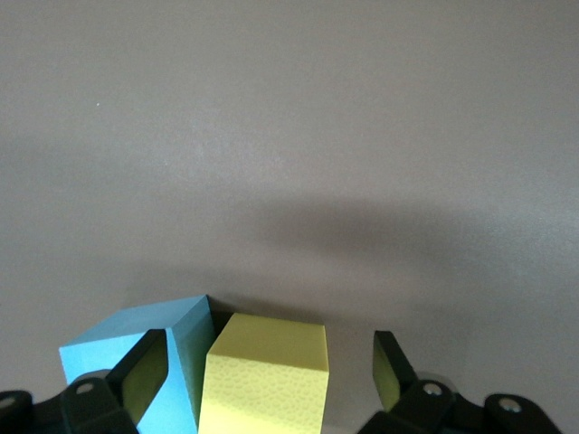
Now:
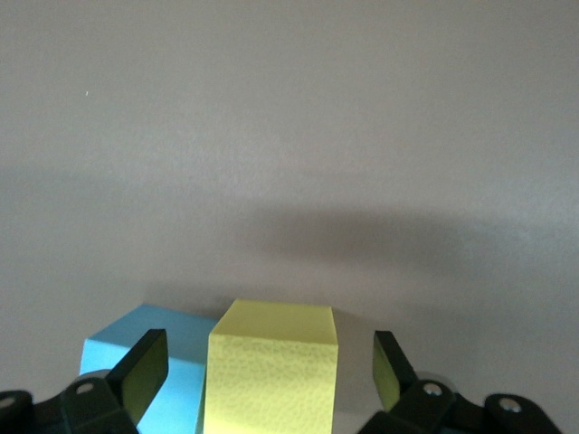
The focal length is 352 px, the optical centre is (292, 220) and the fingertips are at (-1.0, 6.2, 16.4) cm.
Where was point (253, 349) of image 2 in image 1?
[248, 371]
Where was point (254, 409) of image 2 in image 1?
[246, 425]
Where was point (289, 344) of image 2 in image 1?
[282, 368]
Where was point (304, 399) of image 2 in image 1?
[294, 419]
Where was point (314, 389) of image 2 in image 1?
[304, 411]
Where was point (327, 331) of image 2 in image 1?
[320, 356]
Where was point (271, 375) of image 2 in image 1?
[264, 396]
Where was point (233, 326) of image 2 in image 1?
[230, 347]
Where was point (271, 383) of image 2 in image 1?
[263, 403]
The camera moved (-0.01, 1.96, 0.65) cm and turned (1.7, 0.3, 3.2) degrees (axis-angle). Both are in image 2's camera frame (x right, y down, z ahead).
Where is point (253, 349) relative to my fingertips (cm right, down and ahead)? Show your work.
Same point in image 1: (248, 371)
Lens distortion: small
Corrected for the turn = (248, 371) rotated by (-1.7, -0.3, -3.2) degrees = (254, 386)
Disparity in y = 386 - 349 = 37 px
Pixels from centre = 386 - 220 = 166 px
Depth = (focal length * move down - pixels from centre * move ahead) / disparity = (352 * 1.96 - 166 * 0.65) / 37 = (689.92 - 107.9) / 37 = 582.02 / 37 = 15.7 cm
Right of the camera = (x - centre x) * depth / focal length = (253 - 292) * 15.7 / 352 = -1.7 cm
Down from the camera = (y - centre y) * depth / focal length = (349 - 220) * 15.7 / 352 = 5.8 cm
Offset = (right, down, depth) - fingertips = (-1.7, 5.8, 15.7) - (-1.0, 6.2, 16.4) = (-0.7, -0.4, -0.7) cm
Would the fingertips close on that exact spot? yes
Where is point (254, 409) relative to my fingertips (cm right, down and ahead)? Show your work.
Same point in image 1: (246, 425)
Lens distortion: small
Corrected for the turn = (246, 425) rotated by (-1.7, -0.3, -3.2) degrees = (255, 442)
Disparity in y = 442 - 409 = 33 px
Pixels from centre = 442 - 220 = 222 px
Depth = (focal length * move down - pixels from centre * move ahead) / disparity = (352 * 1.96 - 222 * 0.65) / 33 = (689.92 - 144.3) / 33 = 545.62 / 33 = 16.5 cm
Right of the camera = (x - centre x) * depth / focal length = (254 - 292) * 16.5 / 352 = -1.8 cm
Down from the camera = (y - centre y) * depth / focal length = (409 - 220) * 16.5 / 352 = 8.9 cm
Offset = (right, down, depth) - fingertips = (-1.8, 8.9, 16.5) - (-1.0, 6.2, 16.4) = (-0.8, 2.7, 0.1) cm
Would the fingertips close on that exact spot? no
